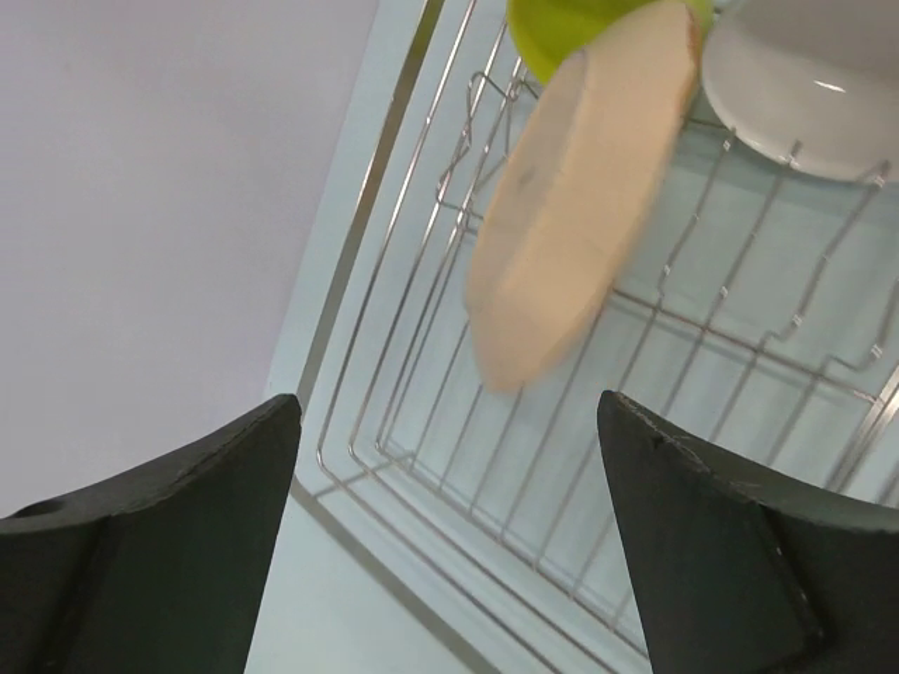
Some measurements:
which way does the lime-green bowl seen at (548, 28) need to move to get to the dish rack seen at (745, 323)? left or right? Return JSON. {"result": "right"}
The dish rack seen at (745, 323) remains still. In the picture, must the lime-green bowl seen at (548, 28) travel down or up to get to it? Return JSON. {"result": "down"}
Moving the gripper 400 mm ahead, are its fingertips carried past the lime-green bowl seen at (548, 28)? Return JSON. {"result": true}
